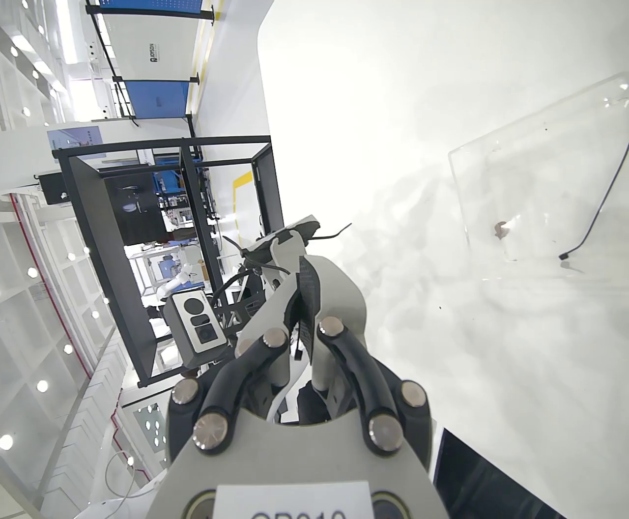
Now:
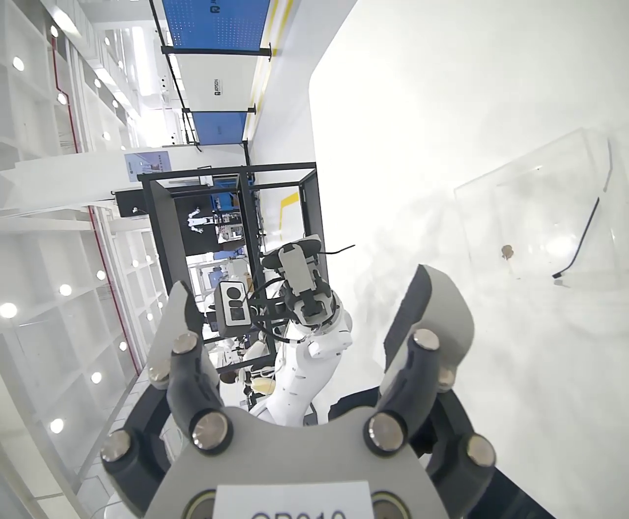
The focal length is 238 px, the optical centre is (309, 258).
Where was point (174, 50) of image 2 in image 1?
[100, 10]
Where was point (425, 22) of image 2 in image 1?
out of view
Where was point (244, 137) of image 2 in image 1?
[188, 111]
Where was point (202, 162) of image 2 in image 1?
[137, 137]
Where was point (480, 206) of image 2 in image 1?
[470, 176]
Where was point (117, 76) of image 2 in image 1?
[37, 43]
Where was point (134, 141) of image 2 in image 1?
[60, 116]
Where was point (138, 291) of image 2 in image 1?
[79, 288]
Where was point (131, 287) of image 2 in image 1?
[69, 284]
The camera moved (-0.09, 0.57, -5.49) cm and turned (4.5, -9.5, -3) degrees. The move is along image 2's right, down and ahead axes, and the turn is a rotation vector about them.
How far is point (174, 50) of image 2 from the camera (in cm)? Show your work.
Same point in image 1: (100, 10)
Lens distortion: too large to triangulate
Depth by eye ≈ 210.4 cm
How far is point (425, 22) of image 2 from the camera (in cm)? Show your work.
Same point in image 1: out of view, so can't triangulate
Depth by eye ≈ 23.2 cm
